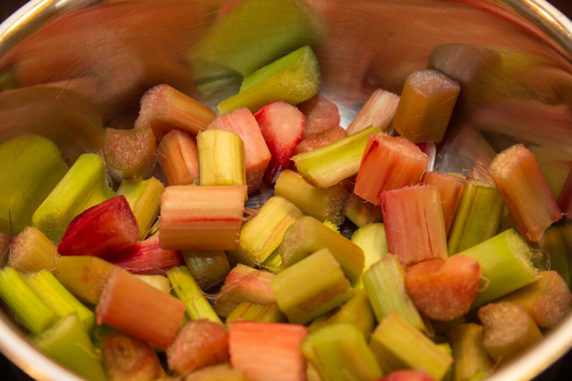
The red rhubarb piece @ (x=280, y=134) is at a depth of 25.4cm.
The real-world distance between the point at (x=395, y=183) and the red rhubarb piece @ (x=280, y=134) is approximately 4.4cm.
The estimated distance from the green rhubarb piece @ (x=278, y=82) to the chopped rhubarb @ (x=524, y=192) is 8.7cm.
